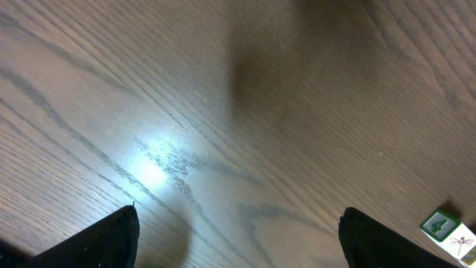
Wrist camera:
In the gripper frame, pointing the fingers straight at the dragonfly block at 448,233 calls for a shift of 0.210 m to the right and 0.123 m down.
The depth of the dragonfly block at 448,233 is 0.240 m.
